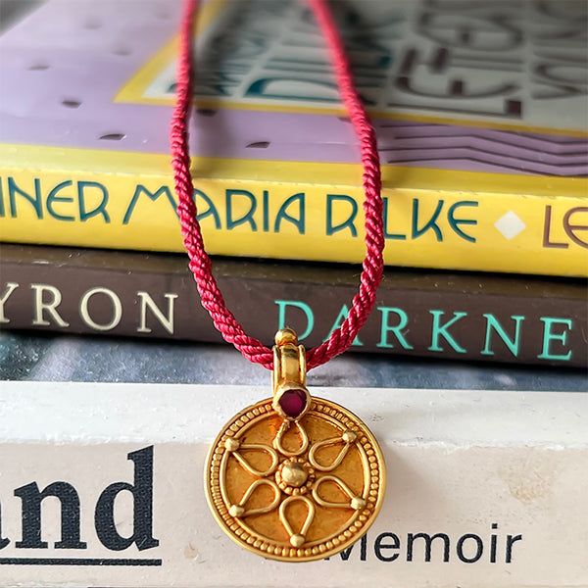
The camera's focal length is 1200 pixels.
From the camera, the surface at [26, 144] is more distant than the pendant bail at [289, 376] by 0.8 in.
Seen from the camera, the round gold medallion at [296, 478] lies at a depth of 4.7 in.
The direct distance between the surface at [258, 112] and the pendant bail at [289, 376] works out to 1.6 in.
From the lens, the surface at [437, 219] is about 5.4 in away.
The distance between the lens and the surface at [122, 98] is 6.0 in.
